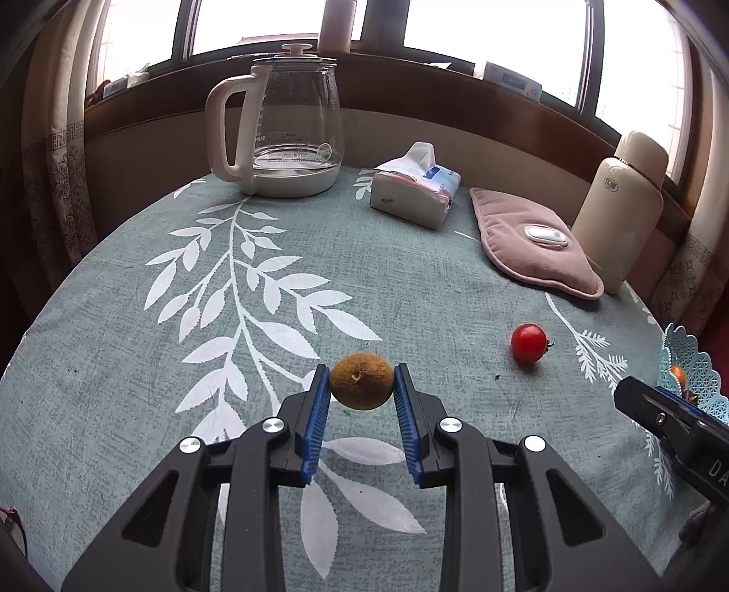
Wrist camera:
The red tomato at pixel 530,342 has a depth from the camera of 174 mm.
The tissue pack at pixel 411,188 lies at roughly 298 mm from the camera.
The span of the small brown fruit at pixel 360,381 from edge to edge is 26 mm.
The small brown fruit at pixel 360,381 lies at roughly 108 mm from the camera.
A string stretched from the tissue pack at pixel 411,188 to the red tomato at pixel 530,342 would measure 210 mm.
